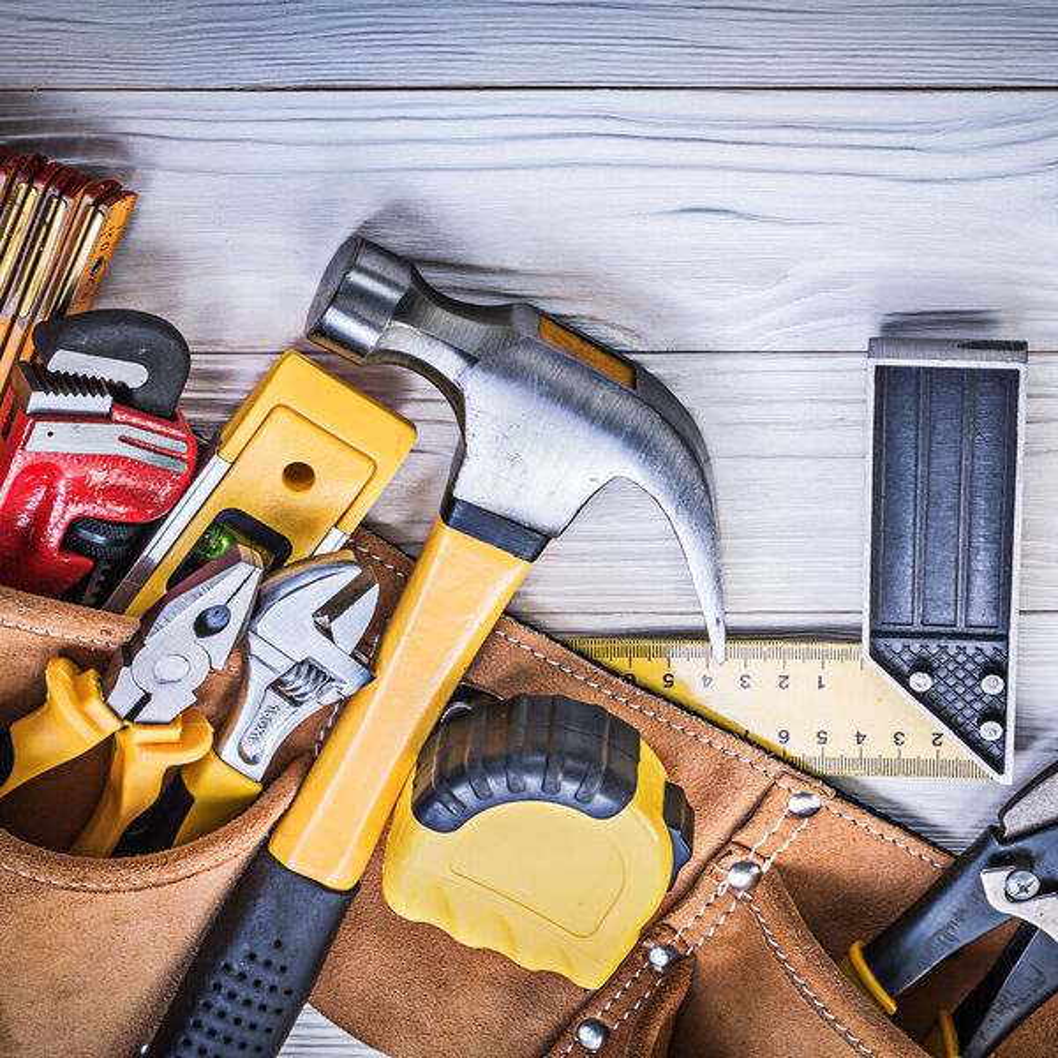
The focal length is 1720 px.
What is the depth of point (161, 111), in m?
0.453
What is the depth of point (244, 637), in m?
0.423
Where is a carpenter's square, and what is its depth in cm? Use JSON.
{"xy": [946, 533], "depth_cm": 46.1}
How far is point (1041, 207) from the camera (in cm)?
45.5
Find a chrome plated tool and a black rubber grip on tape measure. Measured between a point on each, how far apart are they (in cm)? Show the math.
Chrome plated tool: at (270, 693), depth ≈ 43.0 cm
Black rubber grip on tape measure: at (526, 760), depth ≈ 43.1 cm
Offset in the image plane ≈ 6.6 cm
Depth offset = 43.1 - 43.0 = 0.1 cm
Distance = sqrt(offset in the image plane^2 + depth offset^2) = sqrt(6.6^2 + 0.1^2) = 6.6 cm
